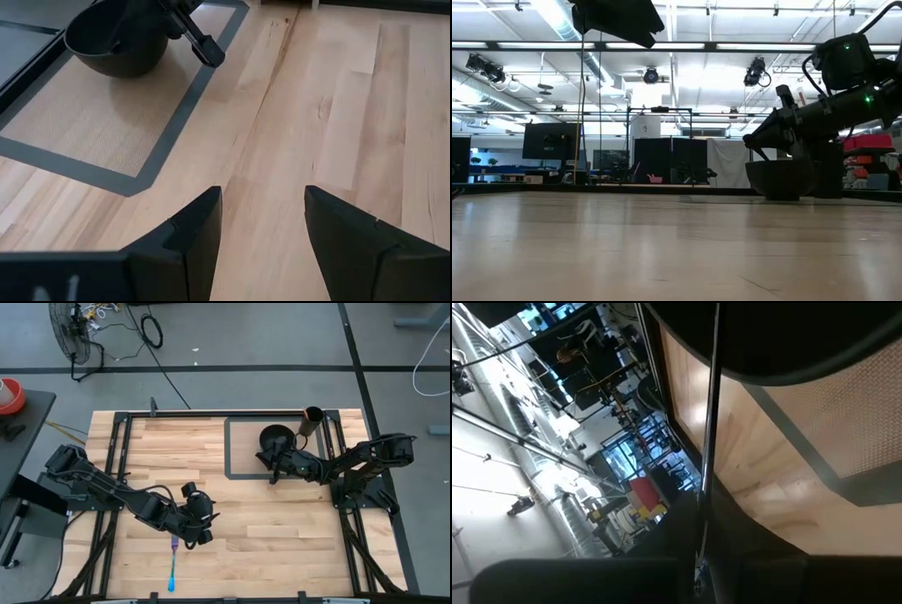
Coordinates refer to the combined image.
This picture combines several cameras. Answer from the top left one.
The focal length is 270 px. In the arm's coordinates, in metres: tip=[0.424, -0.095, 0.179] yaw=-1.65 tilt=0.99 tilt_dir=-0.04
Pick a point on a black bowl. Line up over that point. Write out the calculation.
Black bowl: pixel (123, 66)
Going straight down, the gripper lands at: (263, 287)
Gap right in the image ≈ -0.175 m
Gap up in the image ≈ 0.261 m
Image right, in the arm's axes = (cos(yaw), sin(yaw)) = (cos(-1.65), sin(-1.65)) = (-0.079, -0.997)
Image up, in the arm's axes = (-sin(yaw), cos(yaw)) = (0.997, -0.079)
Move = gap right · image right + gap up · image up = -0.175 · (-0.079, -0.997) + 0.261 · (0.997, -0.079) = (0.274, 0.154) m
Target = tip + move = (0.424, -0.095) + (0.274, 0.154) = (0.698, 0.059) m
Distance to move = √(0.274² + 0.154²) = 0.314 m
Lined up before moving (within 0.02 m)? 0.314 ≥ 0.02, so no
